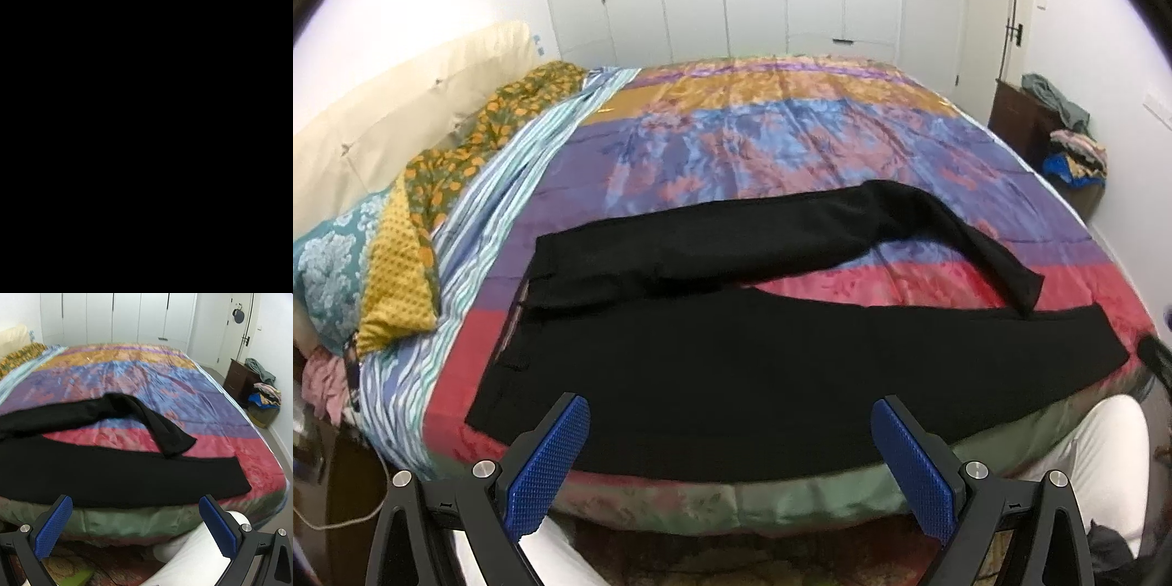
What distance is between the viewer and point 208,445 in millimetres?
434

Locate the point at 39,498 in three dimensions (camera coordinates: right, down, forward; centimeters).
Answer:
(-23.7, 12.8, 24.9)

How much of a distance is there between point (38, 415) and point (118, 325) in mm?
2069

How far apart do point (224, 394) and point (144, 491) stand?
704mm

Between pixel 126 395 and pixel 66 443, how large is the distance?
264 mm

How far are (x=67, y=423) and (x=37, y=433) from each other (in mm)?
118

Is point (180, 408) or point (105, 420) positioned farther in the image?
point (180, 408)

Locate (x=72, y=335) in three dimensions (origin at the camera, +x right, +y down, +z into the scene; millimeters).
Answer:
(-1093, -1679, 1711)

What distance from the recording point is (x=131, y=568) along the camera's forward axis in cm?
50.0

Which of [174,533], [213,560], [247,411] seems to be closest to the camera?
[213,560]

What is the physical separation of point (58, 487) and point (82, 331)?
2416 mm

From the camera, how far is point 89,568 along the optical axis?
0.466 metres

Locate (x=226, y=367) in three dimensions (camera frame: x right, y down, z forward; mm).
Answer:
(1562, -1429, 2362)

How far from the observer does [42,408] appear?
19.18 inches

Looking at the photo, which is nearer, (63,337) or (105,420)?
(105,420)

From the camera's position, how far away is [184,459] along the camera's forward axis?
38.2cm

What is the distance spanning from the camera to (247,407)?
1.625 m

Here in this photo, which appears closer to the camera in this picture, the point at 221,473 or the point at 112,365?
the point at 221,473

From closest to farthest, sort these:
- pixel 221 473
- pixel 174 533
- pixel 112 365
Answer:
pixel 174 533, pixel 221 473, pixel 112 365

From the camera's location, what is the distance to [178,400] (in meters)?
0.600

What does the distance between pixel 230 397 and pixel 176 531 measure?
74.3 cm

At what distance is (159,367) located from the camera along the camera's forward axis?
871 mm

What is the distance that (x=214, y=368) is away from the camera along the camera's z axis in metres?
2.705
